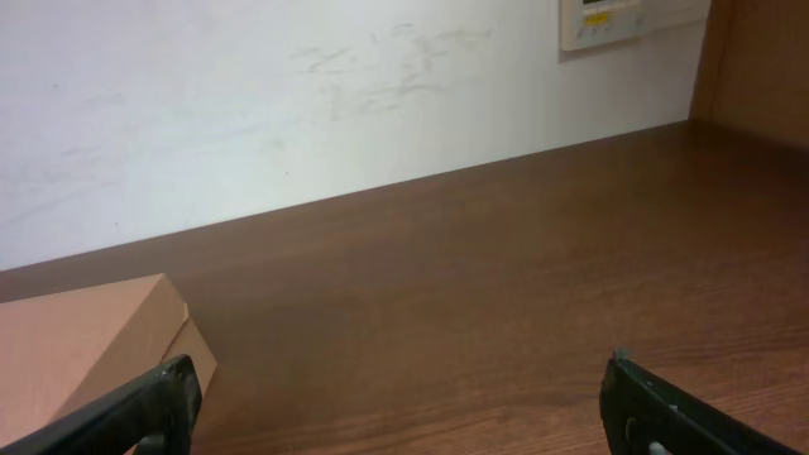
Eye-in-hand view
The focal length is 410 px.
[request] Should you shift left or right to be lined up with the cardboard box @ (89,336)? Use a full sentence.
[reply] Relative to the gripper, the cardboard box @ (89,336) is on the left.
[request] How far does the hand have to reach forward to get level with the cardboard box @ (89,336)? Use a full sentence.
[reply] For the fingertips to be even with the cardboard box @ (89,336), the arm must advance 4.9 inches.
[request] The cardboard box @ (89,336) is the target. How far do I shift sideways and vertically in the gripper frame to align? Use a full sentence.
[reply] To center the cardboard box @ (89,336) on the tool axis, the gripper moves 7.5 inches to the left and 3.7 inches down.
